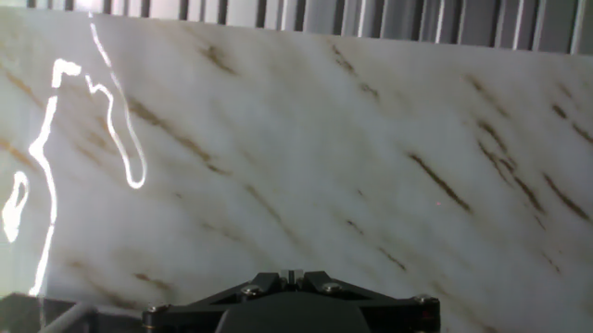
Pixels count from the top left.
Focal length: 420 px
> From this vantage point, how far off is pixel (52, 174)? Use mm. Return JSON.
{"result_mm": 478}
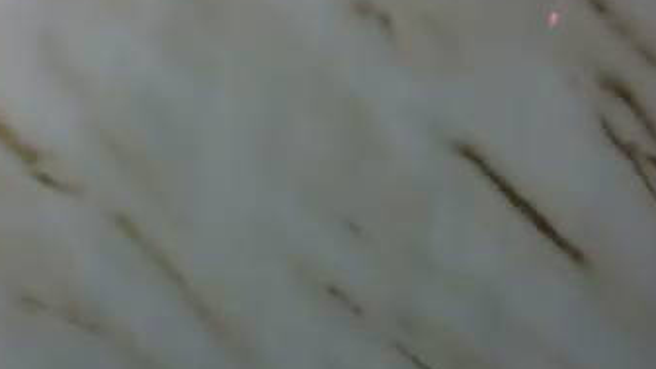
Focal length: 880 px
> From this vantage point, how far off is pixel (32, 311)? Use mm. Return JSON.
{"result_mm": 442}
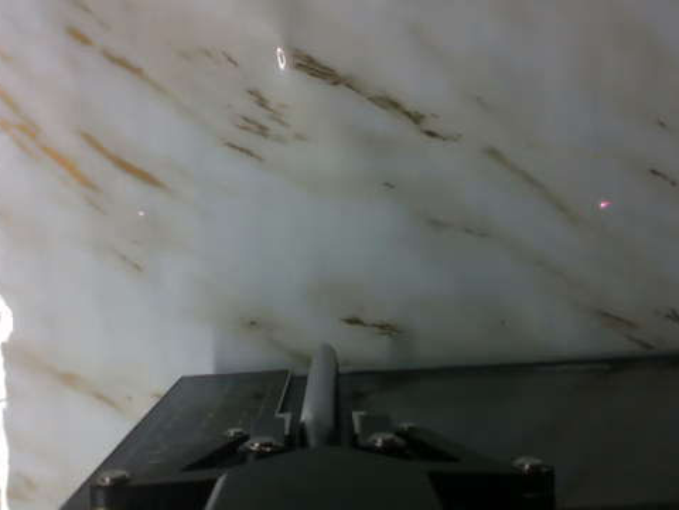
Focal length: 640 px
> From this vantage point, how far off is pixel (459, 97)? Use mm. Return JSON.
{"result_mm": 449}
